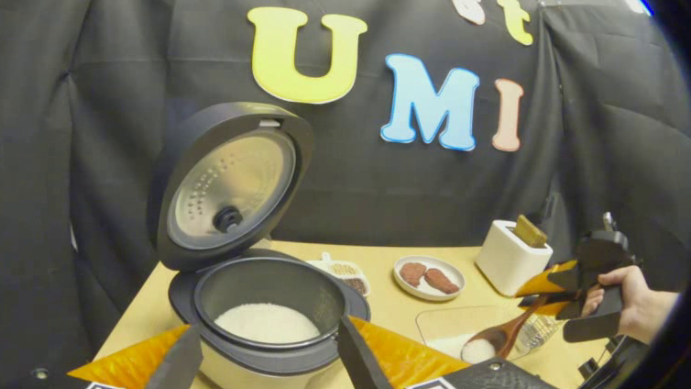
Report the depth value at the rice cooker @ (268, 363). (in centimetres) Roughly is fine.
26 centimetres

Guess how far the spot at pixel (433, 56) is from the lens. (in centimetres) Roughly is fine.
85 centimetres

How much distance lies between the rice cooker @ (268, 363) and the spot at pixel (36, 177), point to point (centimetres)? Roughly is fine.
76 centimetres

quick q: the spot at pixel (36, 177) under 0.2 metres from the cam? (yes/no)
no

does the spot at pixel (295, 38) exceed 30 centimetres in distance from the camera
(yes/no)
yes

